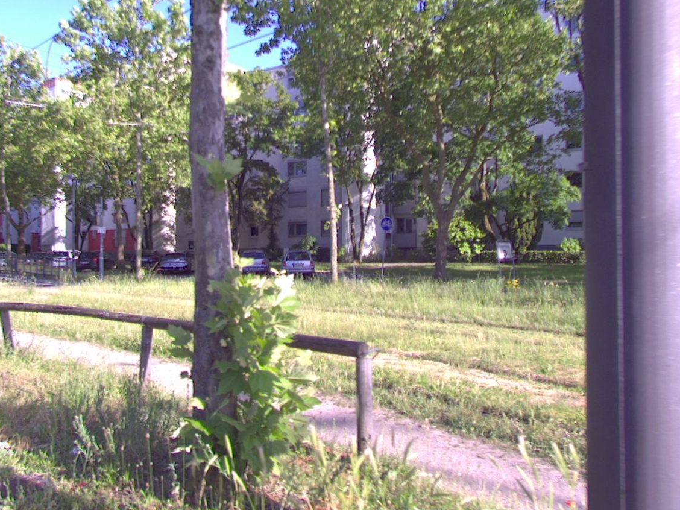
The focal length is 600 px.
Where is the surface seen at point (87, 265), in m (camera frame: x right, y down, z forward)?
(-17.99, 0.75, 41.80)

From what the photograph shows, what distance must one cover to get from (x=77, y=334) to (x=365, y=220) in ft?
128

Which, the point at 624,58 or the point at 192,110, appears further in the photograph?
the point at 192,110

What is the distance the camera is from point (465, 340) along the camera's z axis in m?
8.83

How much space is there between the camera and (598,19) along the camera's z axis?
2.04m

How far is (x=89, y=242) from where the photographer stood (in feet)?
238

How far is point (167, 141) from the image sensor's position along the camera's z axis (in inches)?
1499

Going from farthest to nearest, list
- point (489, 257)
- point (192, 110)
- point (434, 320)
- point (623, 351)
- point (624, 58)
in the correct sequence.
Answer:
1. point (489, 257)
2. point (434, 320)
3. point (623, 351)
4. point (192, 110)
5. point (624, 58)

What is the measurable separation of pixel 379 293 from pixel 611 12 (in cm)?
1488

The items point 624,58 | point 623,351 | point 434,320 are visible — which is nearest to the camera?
point 624,58

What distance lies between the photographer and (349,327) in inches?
381

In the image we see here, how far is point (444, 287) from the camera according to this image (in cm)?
1577

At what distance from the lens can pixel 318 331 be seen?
9.67 m

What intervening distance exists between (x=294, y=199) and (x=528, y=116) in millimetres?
34350

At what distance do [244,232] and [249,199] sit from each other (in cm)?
785

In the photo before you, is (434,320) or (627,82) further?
(434,320)

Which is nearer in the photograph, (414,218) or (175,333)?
(175,333)

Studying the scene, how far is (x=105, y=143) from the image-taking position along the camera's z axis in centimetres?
3716

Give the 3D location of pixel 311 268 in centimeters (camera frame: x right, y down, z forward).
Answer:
(-140, 66, 2931)

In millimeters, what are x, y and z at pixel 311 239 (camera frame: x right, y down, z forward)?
(-2395, -1208, 49487)

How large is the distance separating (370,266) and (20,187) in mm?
26853

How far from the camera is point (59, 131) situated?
118ft

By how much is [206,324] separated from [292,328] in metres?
2.02
